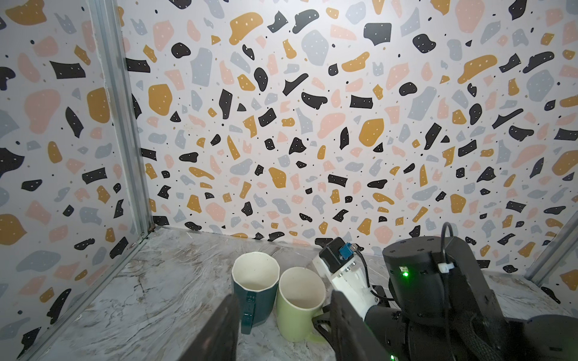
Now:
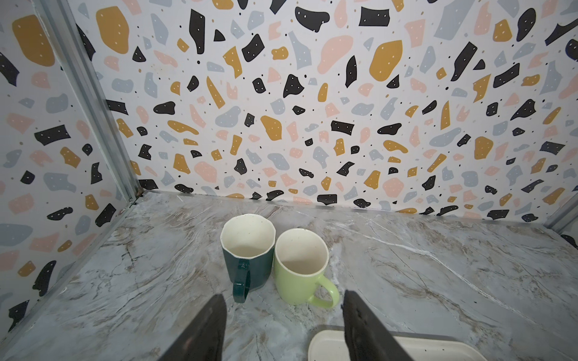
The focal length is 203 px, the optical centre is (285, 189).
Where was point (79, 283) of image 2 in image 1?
[94, 311]
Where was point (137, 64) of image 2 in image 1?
[173, 123]
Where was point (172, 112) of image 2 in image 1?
[195, 160]
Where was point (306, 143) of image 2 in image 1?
[306, 191]
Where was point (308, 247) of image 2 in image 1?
[307, 284]
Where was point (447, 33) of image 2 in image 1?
[417, 116]
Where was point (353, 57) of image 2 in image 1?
[345, 128]
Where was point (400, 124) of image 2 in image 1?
[386, 180]
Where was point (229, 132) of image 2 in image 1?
[240, 179]
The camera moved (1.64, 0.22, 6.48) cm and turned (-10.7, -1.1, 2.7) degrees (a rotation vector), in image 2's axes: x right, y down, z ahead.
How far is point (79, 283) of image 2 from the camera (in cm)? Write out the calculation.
Match in image 1: (94, 311)
Lens distortion: small, but non-square pixels can throw off triangulation
Estimated depth ≈ 34.6 cm
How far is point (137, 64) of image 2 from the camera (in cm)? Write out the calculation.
Match in image 1: (173, 123)
Lens distortion: small, but non-square pixels can throw off triangulation
Estimated depth ≈ 39.3 cm
